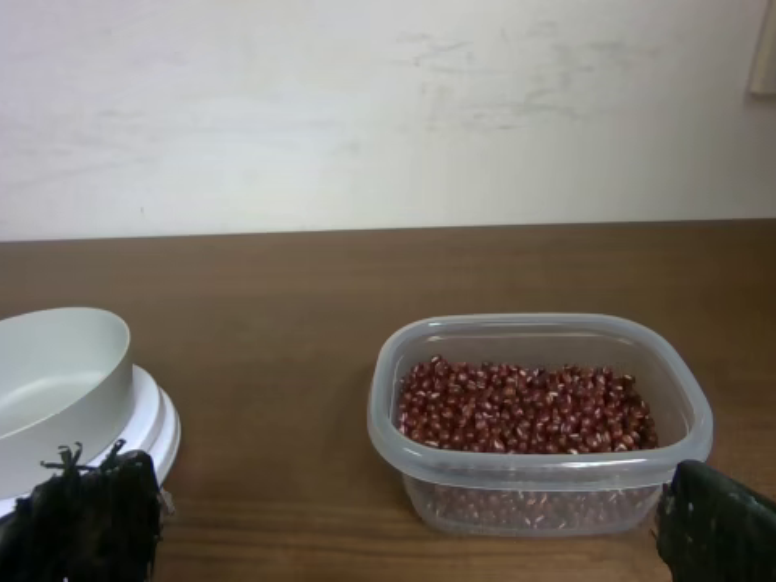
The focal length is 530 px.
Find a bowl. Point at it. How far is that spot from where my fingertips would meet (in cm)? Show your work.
Where the fingertips would meet: pixel (416, 483), depth: about 9.5 cm
Bowl: pixel (489, 493), depth: about 23.7 cm
Forward = object depth - fingertip depth = 23.7 - 9.5 = 14.2 cm
Right of the fingertips: about 3.3 cm
Down from the fingertips: about 5.7 cm
Total distance = sqrt(forward^2 + right^2 + down^2) = sqrt(14.2^2 + 3.3^2 + 5.7^2) = 15.7 cm
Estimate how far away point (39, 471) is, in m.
0.249
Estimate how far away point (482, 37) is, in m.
0.525
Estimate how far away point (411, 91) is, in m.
0.552
